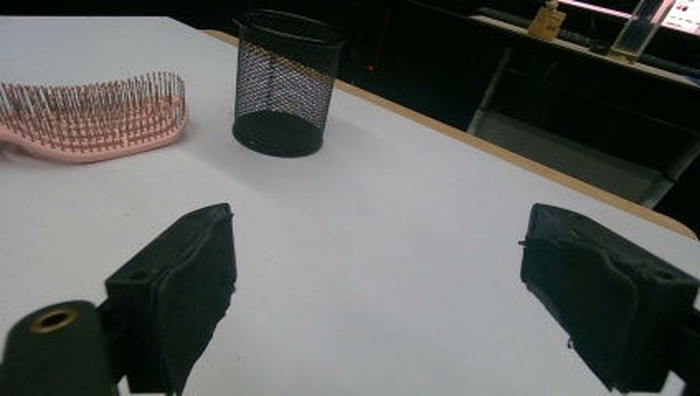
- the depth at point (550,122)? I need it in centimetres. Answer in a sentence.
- Seen from the camera, point (550,122) lies at a depth of 156.7 cm.
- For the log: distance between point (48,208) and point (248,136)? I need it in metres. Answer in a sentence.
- The estimated distance from point (248,136) to point (48,208) is 0.145 m.
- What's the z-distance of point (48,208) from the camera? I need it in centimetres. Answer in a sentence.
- In this image, the depth of point (48,208) is roughly 20.0 cm.
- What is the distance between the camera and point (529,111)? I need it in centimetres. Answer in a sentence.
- Point (529,111) sits 159.5 cm from the camera.
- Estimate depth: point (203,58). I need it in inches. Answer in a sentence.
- In camera coordinates, point (203,58) has a depth of 18.4 in.
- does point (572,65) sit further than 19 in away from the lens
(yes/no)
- Yes
